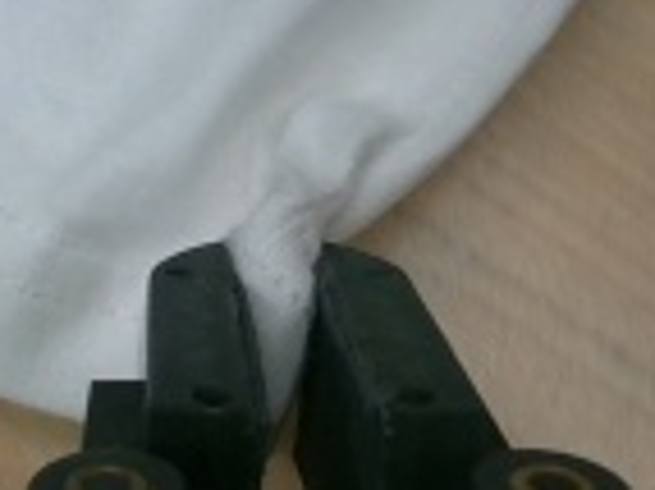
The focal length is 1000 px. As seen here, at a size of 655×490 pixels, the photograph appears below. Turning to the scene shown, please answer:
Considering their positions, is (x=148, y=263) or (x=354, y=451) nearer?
(x=354, y=451)

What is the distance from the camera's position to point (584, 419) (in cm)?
12.4

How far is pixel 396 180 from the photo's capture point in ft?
0.362

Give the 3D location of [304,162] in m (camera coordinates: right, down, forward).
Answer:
(-0.003, -0.009, 0.110)

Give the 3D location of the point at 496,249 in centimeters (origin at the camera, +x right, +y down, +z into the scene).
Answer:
(2.0, 0.1, 12.8)

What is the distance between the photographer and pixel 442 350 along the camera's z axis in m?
0.085

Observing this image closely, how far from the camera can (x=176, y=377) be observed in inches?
3.12

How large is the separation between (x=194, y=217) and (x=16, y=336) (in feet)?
0.079

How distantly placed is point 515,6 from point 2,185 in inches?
2.45

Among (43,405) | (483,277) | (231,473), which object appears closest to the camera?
(231,473)

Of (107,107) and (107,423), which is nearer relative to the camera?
(107,423)

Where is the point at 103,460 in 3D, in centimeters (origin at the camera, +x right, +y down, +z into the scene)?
(-1.7, 1.6, 7.2)

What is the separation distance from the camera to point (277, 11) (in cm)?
11.6

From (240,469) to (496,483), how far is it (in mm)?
19

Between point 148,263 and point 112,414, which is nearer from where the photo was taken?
point 112,414

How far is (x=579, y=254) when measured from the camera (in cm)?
12.8

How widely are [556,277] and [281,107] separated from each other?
0.040 m

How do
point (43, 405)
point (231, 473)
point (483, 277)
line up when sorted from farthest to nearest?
point (483, 277), point (43, 405), point (231, 473)

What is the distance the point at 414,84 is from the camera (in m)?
0.116

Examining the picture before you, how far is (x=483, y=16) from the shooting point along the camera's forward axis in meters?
0.118

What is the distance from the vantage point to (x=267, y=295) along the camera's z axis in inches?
3.87

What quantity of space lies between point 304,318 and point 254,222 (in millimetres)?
15

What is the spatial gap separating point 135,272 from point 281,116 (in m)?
0.025
